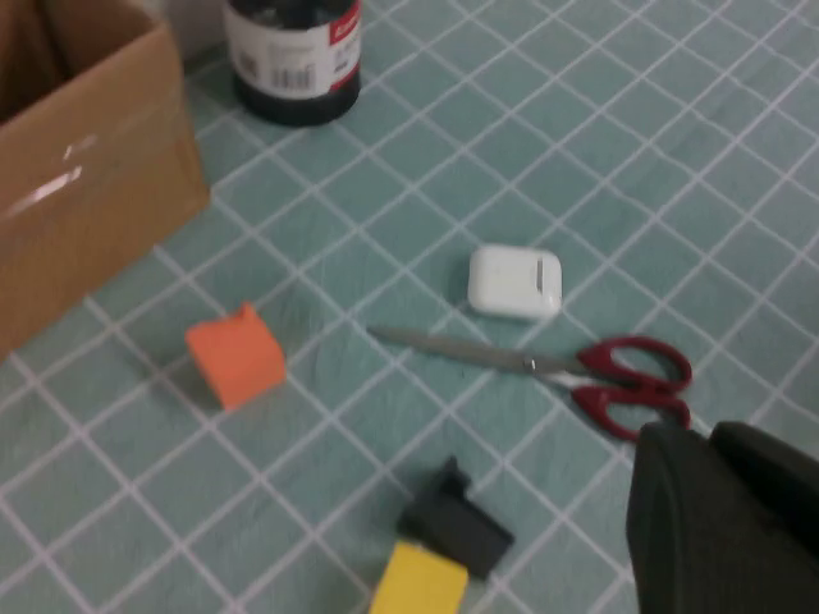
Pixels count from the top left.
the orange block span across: 1.5 in
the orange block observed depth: 15.5 in
